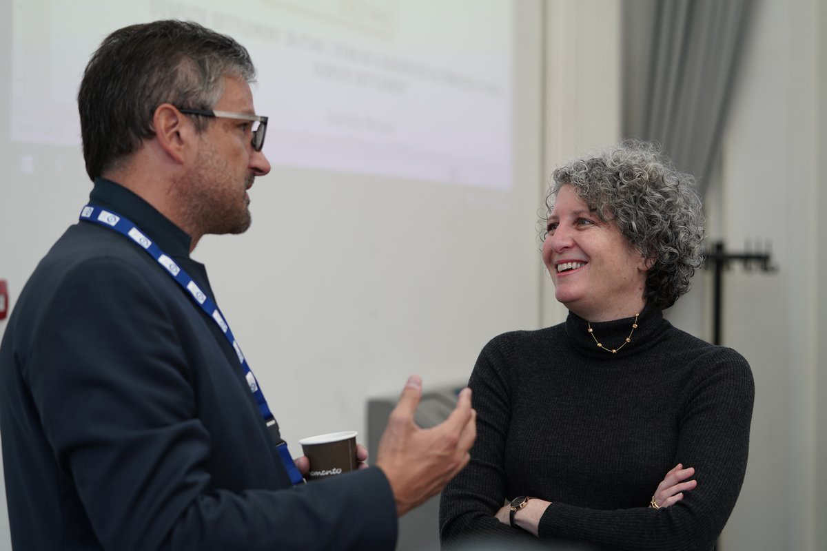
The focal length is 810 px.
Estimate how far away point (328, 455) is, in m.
1.32
